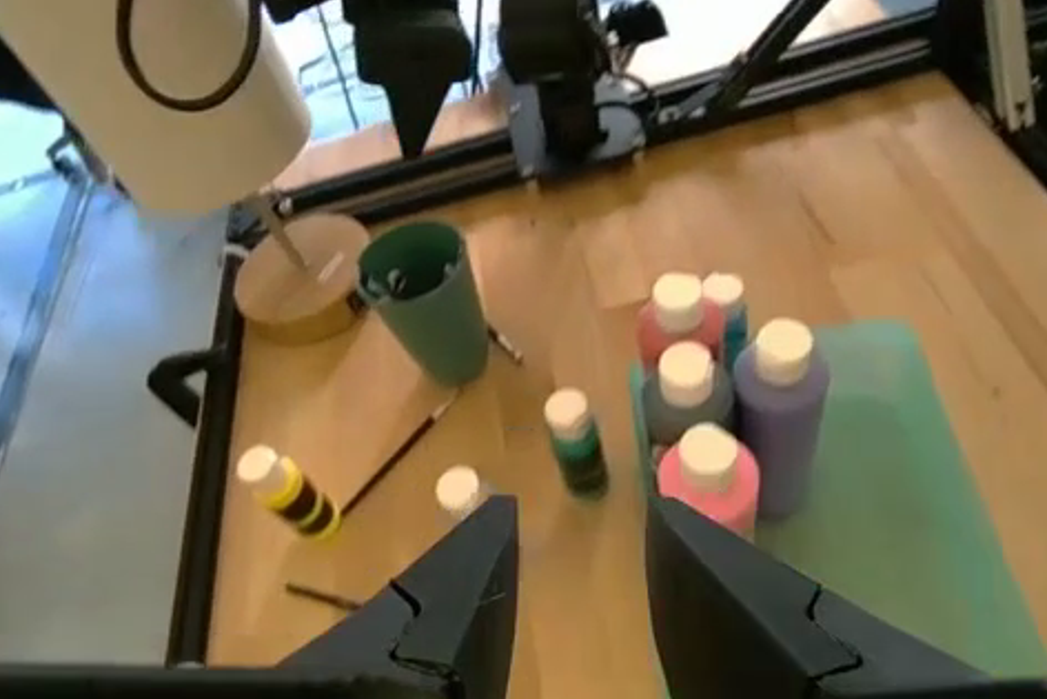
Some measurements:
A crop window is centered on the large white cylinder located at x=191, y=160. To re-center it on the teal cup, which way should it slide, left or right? right
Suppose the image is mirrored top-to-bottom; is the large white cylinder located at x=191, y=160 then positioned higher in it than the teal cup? no
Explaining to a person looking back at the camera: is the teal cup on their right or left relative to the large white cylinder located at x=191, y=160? left
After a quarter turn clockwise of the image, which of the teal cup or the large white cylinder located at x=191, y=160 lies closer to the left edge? the teal cup
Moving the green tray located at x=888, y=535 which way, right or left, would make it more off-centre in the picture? right
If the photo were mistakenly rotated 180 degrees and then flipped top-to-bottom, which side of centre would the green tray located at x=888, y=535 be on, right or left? left
